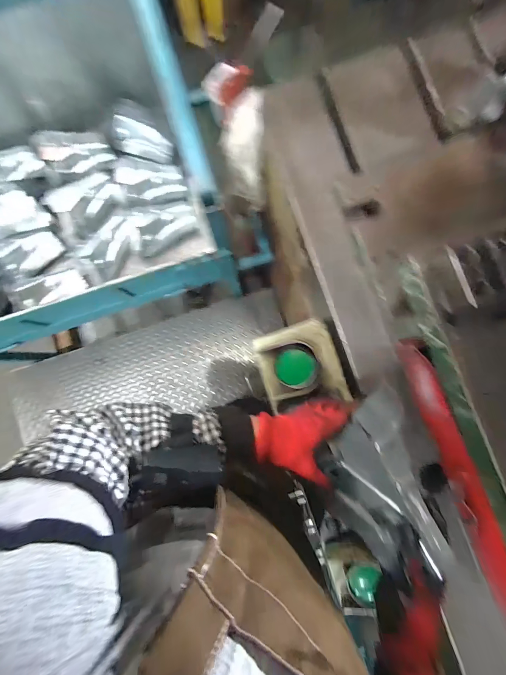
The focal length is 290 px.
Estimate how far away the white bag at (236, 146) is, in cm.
57.6
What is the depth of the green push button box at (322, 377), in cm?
51.5
